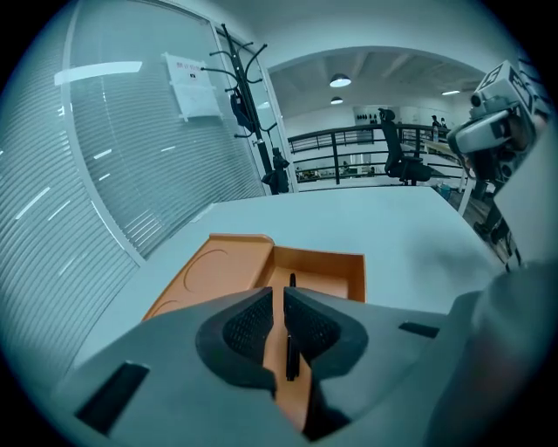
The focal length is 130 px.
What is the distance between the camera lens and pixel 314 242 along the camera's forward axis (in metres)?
0.269

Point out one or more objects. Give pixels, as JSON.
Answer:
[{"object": "thin black pen", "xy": [289, 352]}]

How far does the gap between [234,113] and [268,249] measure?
0.857m

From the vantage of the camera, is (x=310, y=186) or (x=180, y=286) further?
(x=310, y=186)

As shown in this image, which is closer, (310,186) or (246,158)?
(246,158)

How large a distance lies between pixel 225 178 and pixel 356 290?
0.913 metres

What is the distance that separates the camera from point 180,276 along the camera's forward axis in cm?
18.0

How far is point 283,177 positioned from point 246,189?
0.374 m

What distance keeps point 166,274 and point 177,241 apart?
7.35 inches

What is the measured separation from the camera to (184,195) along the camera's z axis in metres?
0.580

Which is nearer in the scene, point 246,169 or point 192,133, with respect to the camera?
point 192,133

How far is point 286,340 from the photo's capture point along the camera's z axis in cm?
13.3

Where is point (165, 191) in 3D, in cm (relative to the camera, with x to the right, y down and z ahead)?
(-51.1, -15.0, 49.0)

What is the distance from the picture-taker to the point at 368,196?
0.349 metres

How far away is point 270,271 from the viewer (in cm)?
20.4

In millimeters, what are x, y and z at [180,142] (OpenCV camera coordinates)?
(-498, -421, 525)

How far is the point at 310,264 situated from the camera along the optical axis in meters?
0.190

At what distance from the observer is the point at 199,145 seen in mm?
630
